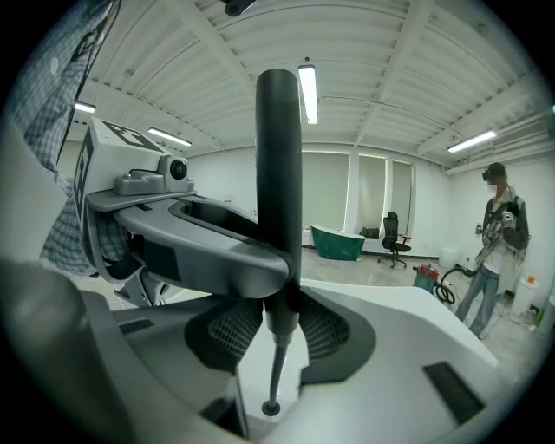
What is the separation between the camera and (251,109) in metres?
2.088

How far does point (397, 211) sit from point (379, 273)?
191.0cm

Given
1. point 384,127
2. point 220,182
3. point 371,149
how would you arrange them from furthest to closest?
point 220,182 → point 371,149 → point 384,127

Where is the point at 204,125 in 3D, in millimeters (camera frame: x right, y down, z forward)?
(-1839, -2347, 2486)

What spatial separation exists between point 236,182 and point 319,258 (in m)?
3.094

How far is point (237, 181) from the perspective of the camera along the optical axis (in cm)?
369.3

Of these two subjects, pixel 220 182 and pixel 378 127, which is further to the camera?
pixel 220 182

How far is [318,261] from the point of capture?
101.90 inches

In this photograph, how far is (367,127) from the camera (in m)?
1.928

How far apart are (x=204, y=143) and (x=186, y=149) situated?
3.441ft

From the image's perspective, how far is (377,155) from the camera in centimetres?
272.4

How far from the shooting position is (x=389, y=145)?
236.8 cm

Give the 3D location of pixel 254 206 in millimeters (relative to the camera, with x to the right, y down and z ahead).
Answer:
(-718, -420, 3645)

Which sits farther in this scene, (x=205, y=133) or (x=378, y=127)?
(x=205, y=133)

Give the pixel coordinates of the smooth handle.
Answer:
(279, 164)

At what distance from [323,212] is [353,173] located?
4.258 ft

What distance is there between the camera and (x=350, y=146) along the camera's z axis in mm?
2897

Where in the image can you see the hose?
(273, 372)

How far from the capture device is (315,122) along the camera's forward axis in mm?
1918
